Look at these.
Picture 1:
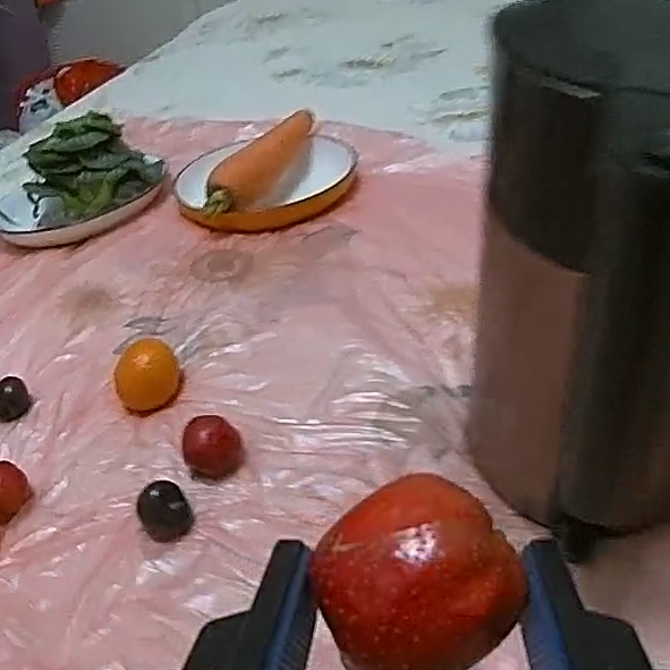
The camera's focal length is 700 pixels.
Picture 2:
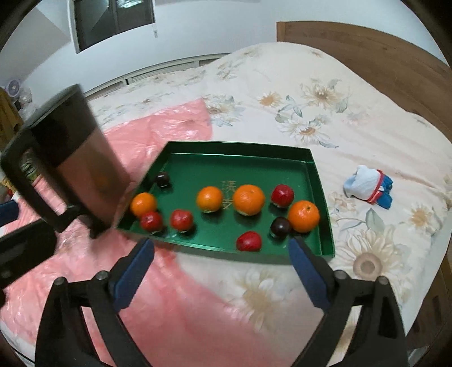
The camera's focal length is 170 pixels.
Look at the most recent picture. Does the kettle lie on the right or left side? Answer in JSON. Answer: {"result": "left"}
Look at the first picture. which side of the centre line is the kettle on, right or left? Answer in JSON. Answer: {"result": "right"}
